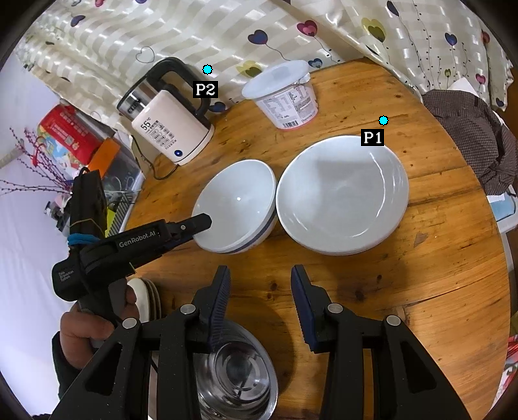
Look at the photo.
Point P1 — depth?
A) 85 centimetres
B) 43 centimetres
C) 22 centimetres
C)

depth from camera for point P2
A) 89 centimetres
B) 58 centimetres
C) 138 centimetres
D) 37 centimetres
D)

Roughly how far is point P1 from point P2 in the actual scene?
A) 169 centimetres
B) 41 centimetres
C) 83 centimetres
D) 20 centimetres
B)

